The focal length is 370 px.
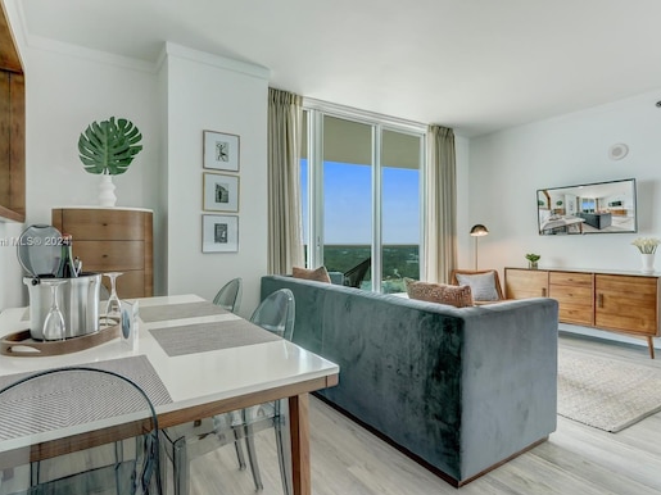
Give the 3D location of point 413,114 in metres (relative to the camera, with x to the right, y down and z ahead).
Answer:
(1.08, -1.74, 4.91)

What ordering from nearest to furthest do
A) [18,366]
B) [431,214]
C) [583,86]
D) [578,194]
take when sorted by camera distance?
1. [18,366]
2. [583,86]
3. [578,194]
4. [431,214]

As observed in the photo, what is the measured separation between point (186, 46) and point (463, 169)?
441cm

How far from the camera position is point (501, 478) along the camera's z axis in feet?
5.95

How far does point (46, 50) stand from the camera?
287 cm

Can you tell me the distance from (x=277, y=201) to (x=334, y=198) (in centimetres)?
90

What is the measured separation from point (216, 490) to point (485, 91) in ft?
14.0

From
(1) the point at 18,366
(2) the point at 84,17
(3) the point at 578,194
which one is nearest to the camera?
(1) the point at 18,366

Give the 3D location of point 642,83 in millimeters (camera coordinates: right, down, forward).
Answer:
(3155, -1663, 3905)

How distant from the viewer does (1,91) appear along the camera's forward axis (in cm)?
247

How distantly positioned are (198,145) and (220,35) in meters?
0.88

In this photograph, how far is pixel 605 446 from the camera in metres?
2.12

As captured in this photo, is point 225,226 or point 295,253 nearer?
point 225,226

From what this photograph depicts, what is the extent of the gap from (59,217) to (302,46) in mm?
2270

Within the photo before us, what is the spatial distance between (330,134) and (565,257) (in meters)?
3.34

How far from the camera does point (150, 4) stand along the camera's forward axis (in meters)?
2.48

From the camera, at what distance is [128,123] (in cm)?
278

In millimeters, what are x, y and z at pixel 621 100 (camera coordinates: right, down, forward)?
(3279, -1662, 4338)

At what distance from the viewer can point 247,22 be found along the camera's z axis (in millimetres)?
2701

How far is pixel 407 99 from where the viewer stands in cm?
432

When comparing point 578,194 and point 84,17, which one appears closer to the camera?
point 84,17

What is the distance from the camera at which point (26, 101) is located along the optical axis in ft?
9.25

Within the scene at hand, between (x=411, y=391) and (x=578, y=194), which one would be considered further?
(x=578, y=194)
